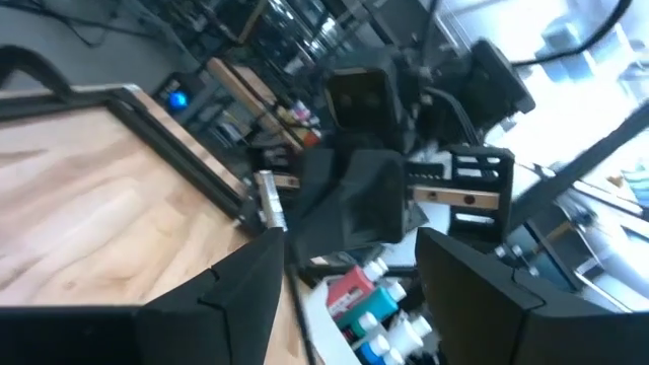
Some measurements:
**Depth-wise, the spot at (39, 181) or the spot at (355, 27): which comes first? Return JSON.**
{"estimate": "spot at (39, 181)"}

**How far is the spot at (419, 242) from me, looking through this camera (centimeters)? Return JSON.**
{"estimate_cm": 10.4}

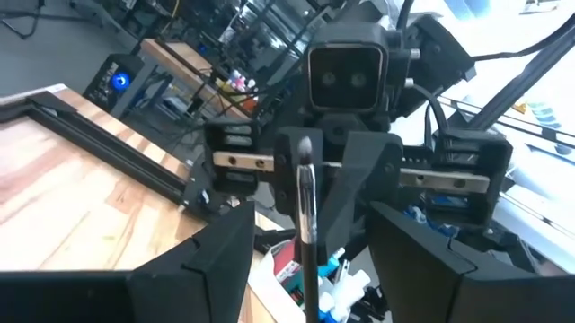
**Depth-wise, the spot at (465, 223) or the spot at (174, 150): which comes first? Return JSON.**
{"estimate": "spot at (465, 223)"}

**How far is the spot at (163, 112) from me, looking through this camera (centimeters)? Return JSON.**
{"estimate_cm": 259.9}

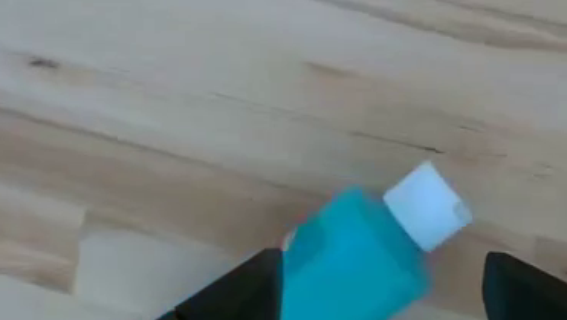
**Depth-wise, the spot at (352, 20) or the spot at (68, 230): which comes first? Return JSON.**
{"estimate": "spot at (352, 20)"}

**How far is the spot at (110, 100) from me, looking through this camera (centimeters)? Return JSON.**
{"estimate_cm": 22.7}

